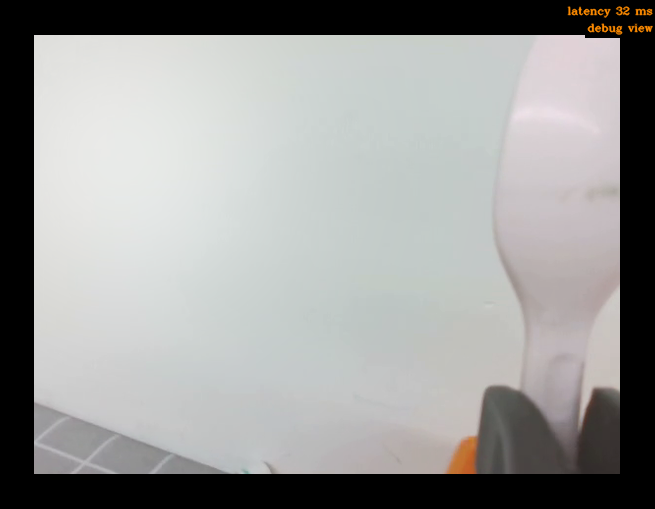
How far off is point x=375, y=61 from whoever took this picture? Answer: From where the picture was taken, point x=375, y=61 is about 26.0 centimeters away.
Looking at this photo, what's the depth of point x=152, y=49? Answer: In camera coordinates, point x=152, y=49 has a depth of 30.4 centimeters.
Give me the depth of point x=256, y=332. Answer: Point x=256, y=332 has a depth from the camera of 34.7 centimeters.
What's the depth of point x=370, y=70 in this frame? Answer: The distance between the lens and point x=370, y=70 is 26.3 centimeters.
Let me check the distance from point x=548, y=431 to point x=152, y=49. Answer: Point x=548, y=431 and point x=152, y=49 are 27.5 centimeters apart.
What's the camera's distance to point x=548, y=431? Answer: Looking through the camera, point x=548, y=431 is about 9.7 centimeters away.
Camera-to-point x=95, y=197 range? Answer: From the lens, point x=95, y=197 is about 36.0 centimeters away.
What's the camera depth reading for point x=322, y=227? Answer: The distance from the camera to point x=322, y=227 is 30.2 centimeters.
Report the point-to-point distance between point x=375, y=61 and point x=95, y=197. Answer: Point x=375, y=61 and point x=95, y=197 are 19.4 centimeters apart.
